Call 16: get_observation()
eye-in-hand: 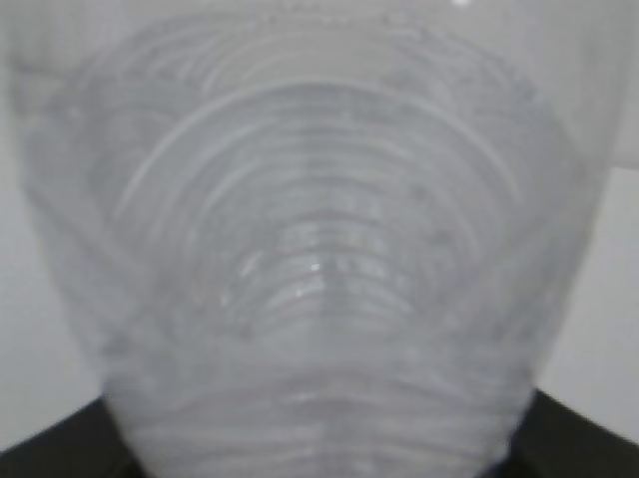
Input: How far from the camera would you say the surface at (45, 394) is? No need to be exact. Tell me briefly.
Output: Close to 10 inches.
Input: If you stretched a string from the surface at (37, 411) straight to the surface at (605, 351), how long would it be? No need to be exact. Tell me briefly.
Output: ~12 inches
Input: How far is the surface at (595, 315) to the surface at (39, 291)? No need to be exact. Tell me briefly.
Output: I get 13 inches.
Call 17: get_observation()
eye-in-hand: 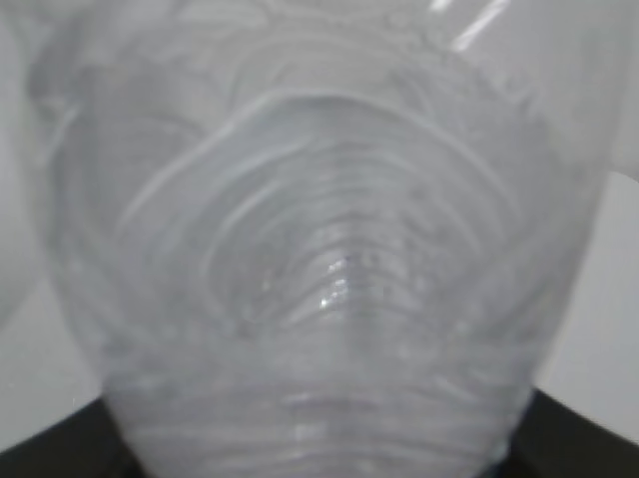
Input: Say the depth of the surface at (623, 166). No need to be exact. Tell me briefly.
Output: 18 inches or so.
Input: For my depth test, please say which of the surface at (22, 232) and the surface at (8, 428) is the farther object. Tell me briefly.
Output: The surface at (22, 232) is deeper.
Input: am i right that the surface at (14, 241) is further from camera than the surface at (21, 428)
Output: yes
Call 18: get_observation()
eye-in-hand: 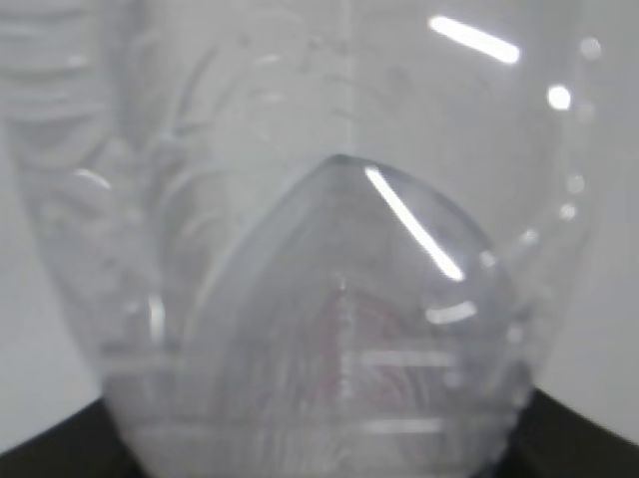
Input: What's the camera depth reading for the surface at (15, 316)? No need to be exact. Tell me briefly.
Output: The surface at (15, 316) sits about 11 inches away.
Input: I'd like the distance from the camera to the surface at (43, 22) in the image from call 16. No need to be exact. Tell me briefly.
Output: Looks like 17 inches.
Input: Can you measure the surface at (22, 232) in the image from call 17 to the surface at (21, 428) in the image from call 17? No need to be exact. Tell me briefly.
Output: It's about 5 inches.
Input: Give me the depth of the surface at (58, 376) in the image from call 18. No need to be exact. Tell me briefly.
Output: The camera is 12 inches from the surface at (58, 376) in the image from call 18.
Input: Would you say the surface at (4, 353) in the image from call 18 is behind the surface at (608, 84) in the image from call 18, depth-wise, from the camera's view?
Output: no
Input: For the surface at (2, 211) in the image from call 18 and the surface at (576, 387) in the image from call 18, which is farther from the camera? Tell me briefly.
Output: The surface at (576, 387) in the image from call 18, it's more distant.
